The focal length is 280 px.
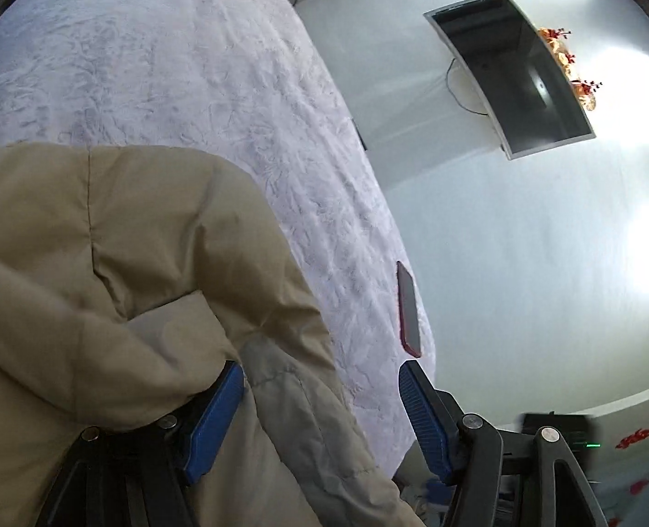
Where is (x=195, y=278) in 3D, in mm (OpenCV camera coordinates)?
(-55, 6, 114)

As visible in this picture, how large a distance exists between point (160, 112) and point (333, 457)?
26.7 centimetres

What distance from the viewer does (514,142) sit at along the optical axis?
33.68 inches

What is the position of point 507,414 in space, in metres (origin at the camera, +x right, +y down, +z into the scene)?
(1.022, 0.802, 1.177)

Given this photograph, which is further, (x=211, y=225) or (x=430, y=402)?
(x=211, y=225)

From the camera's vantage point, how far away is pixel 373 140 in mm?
1100

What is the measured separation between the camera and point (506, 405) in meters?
1.17

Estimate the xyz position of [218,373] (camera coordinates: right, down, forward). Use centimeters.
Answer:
(-3.9, 3.9, 9.4)

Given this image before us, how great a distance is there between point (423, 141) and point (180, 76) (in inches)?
40.41

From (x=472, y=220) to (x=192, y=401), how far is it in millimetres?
1173

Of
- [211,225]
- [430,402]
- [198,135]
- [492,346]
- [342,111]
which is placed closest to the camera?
[430,402]

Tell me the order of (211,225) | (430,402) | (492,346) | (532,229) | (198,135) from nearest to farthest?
(430,402) < (211,225) < (198,135) < (532,229) < (492,346)

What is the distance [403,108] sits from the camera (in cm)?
101.3

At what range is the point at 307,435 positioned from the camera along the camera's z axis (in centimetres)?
11.8

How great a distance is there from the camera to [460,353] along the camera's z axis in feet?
3.97

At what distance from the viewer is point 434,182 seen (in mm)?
1057

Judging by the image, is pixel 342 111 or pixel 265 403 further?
pixel 342 111

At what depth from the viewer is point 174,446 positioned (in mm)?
61

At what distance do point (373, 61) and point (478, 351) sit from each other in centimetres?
138.1

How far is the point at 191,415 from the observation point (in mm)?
72

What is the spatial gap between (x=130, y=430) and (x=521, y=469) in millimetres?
123

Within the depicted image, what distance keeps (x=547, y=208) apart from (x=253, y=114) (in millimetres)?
1146

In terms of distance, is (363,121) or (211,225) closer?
(211,225)
